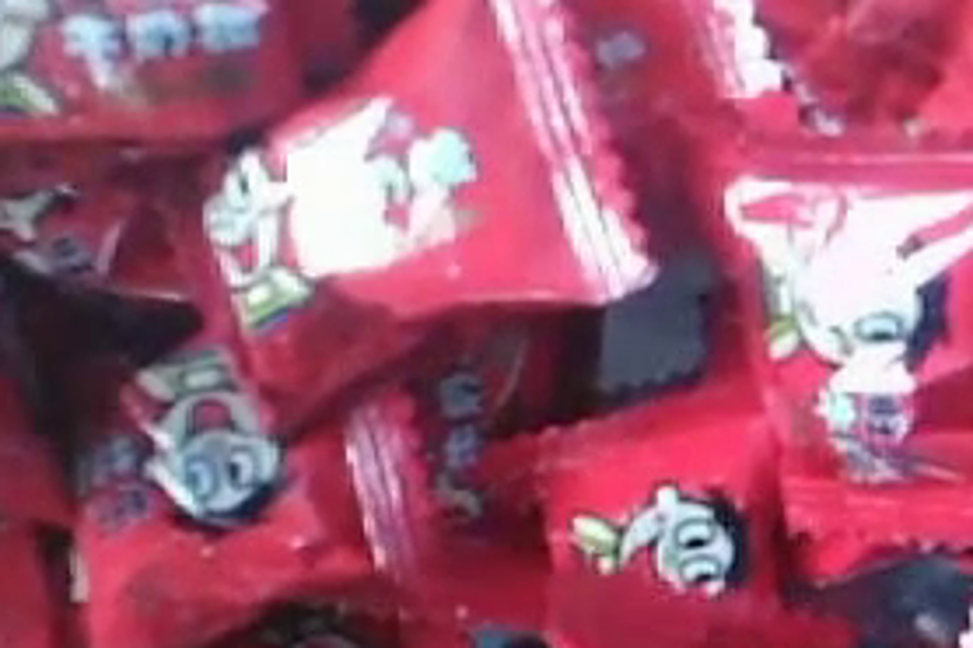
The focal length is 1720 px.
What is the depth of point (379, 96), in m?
0.136
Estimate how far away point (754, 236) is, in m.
0.138
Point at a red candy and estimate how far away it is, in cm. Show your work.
Pixel: (449, 183)
Endpoints: (211, 248), (592, 106)
Apparent size = √((592 - 211)² + (248 - 106)²) = 407 px
Real size ≈ 3.4 cm
Depth = focal length × real size / apparent size = 1720 × 3.4 / 407 = 14.4 cm
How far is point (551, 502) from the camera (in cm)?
15.8
